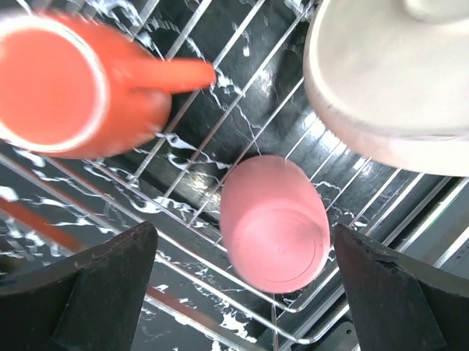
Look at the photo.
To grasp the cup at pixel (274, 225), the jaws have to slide right.
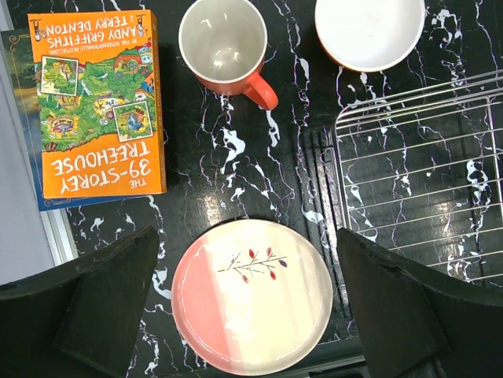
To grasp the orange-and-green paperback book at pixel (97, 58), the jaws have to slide left.
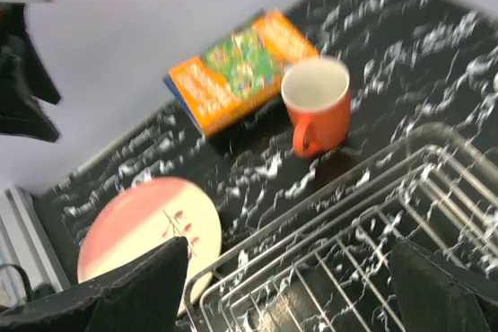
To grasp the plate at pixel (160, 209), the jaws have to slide left.
